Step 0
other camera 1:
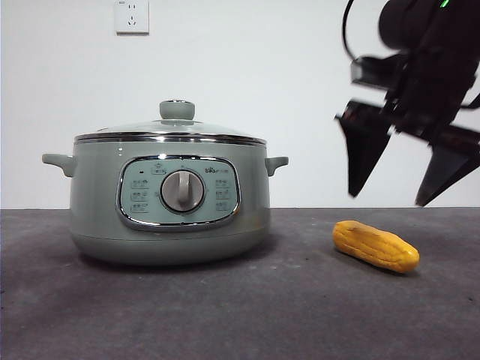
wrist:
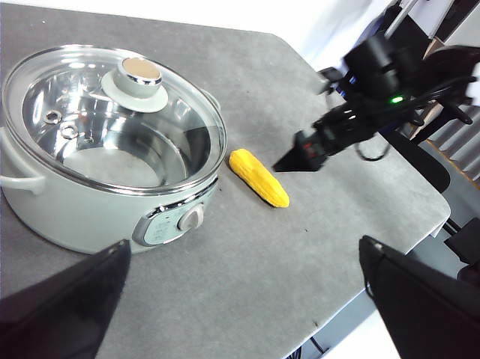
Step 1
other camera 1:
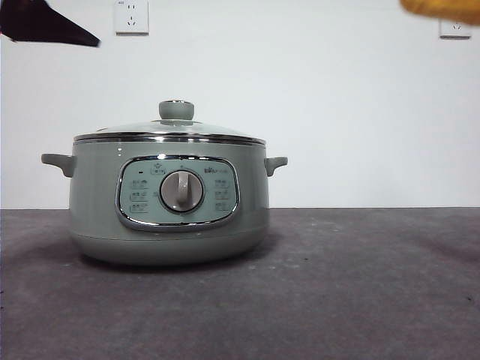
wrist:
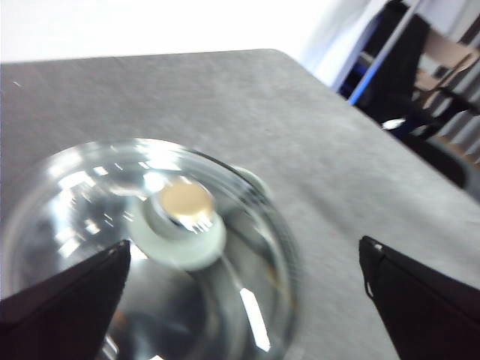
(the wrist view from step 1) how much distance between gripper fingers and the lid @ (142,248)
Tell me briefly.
About 13cm.
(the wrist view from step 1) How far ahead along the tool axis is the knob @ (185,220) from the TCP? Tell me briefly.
Something like 9cm.
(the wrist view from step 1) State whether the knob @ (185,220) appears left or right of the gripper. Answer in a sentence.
It's left for the knob @ (185,220).
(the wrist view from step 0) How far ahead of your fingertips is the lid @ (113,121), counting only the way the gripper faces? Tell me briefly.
Roughly 35cm.
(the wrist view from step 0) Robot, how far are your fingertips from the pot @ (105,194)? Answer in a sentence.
That's about 22cm.
